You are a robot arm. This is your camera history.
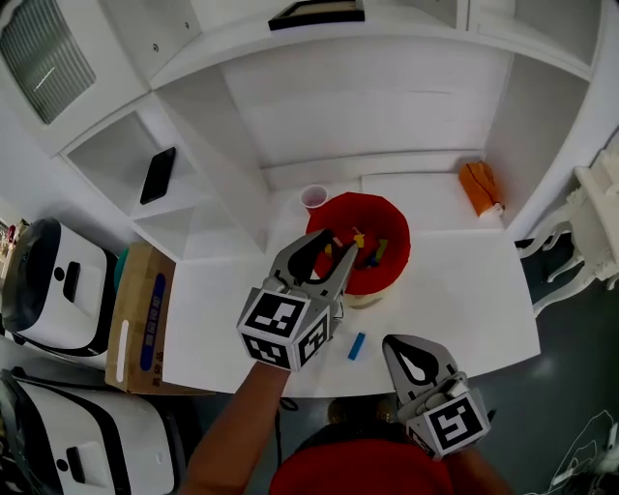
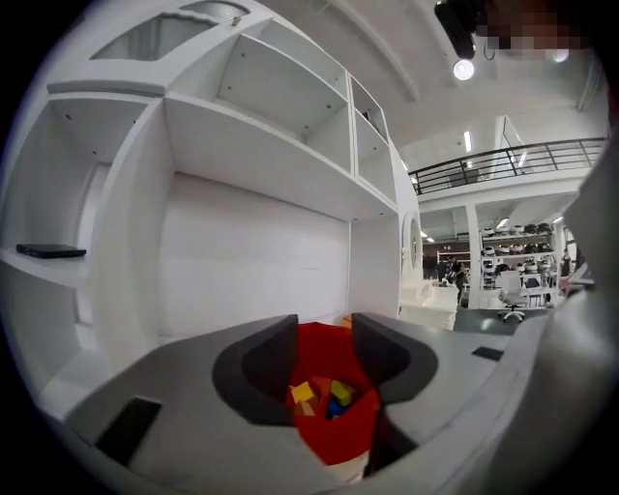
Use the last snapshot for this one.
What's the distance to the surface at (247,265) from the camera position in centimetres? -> 38.3
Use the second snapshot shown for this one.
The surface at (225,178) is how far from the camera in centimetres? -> 29.4
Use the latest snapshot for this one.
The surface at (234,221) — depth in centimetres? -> 36.6
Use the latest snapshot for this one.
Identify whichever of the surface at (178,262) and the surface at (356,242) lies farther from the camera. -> surface at (356,242)
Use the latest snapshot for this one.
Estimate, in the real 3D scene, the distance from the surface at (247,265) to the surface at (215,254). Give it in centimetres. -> 9.1
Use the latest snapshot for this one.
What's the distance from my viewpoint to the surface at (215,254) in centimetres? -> 32.9
